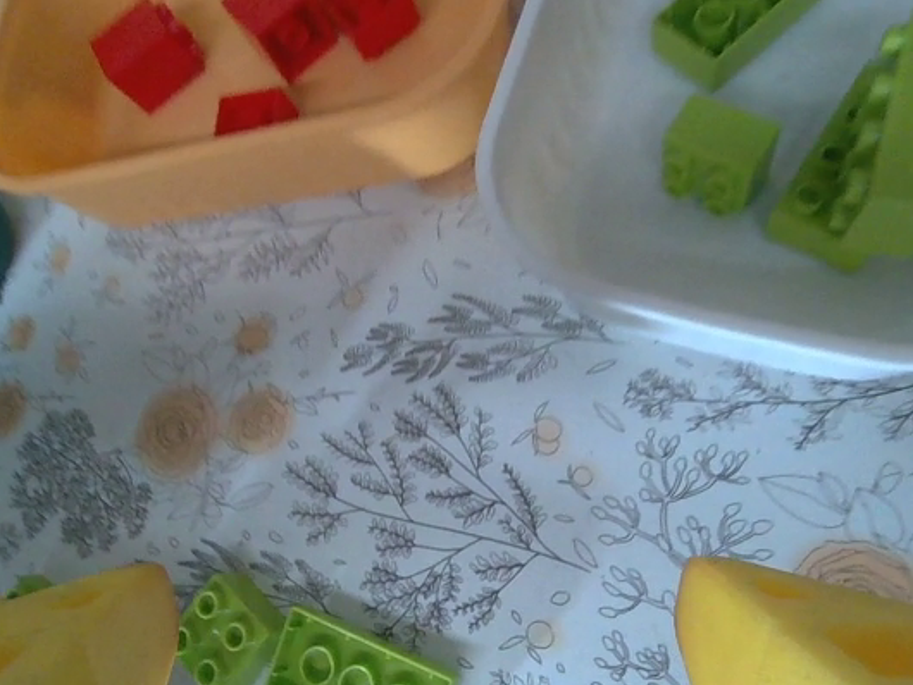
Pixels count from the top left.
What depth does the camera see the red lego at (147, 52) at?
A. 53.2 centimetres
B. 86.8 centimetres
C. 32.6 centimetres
C
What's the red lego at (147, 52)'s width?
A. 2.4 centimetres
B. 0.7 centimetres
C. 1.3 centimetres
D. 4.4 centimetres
D
